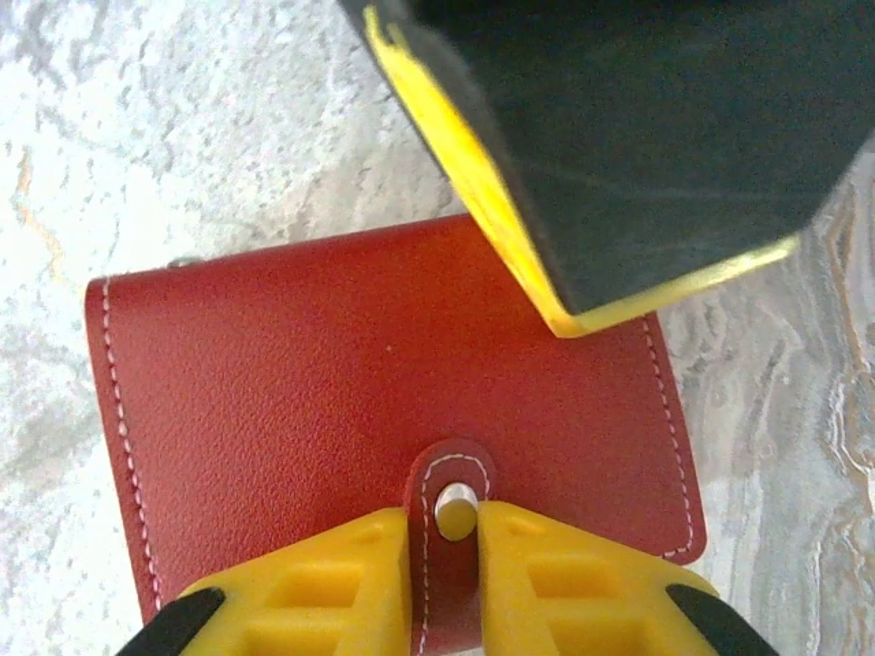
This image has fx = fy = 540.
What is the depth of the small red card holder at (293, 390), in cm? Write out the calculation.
Actual span ≈ 10.5 cm
Opposite edges: (118, 493), (676, 392)
Span in the image = √((676 − 118)² + (493 − 392)²) = 567 px
Depth = focal length × actual span / span in the image = 540 × 10.5 / 567 = 10.0 cm
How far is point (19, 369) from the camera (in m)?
0.111
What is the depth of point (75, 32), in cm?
11.8
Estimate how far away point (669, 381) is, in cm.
10.7
